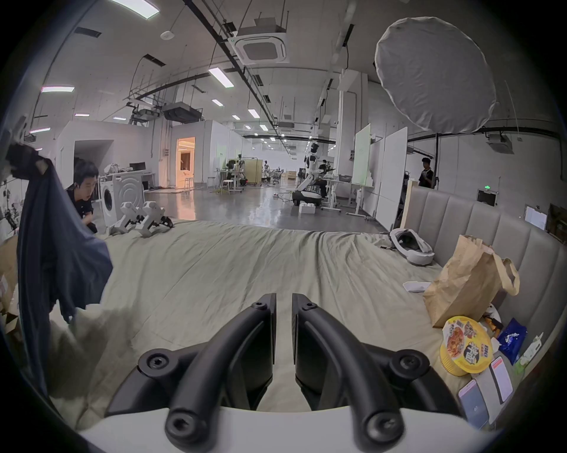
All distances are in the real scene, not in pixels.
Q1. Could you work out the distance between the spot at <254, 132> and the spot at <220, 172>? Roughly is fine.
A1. 244 cm

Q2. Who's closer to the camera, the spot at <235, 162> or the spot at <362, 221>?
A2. the spot at <362, 221>

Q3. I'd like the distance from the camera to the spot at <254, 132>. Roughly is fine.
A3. 672 cm

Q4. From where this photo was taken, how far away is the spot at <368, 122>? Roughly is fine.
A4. 473 cm

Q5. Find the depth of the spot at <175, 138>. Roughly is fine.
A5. 567 cm

